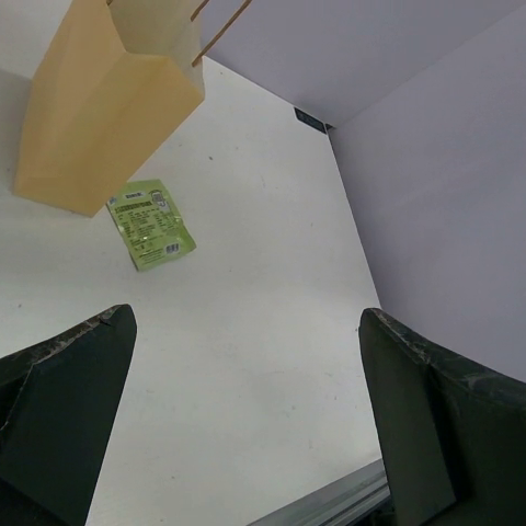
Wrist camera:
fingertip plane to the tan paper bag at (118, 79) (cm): 21.3
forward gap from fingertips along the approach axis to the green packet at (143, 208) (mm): 294
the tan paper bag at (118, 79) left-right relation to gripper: left
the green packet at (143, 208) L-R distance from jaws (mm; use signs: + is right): -136
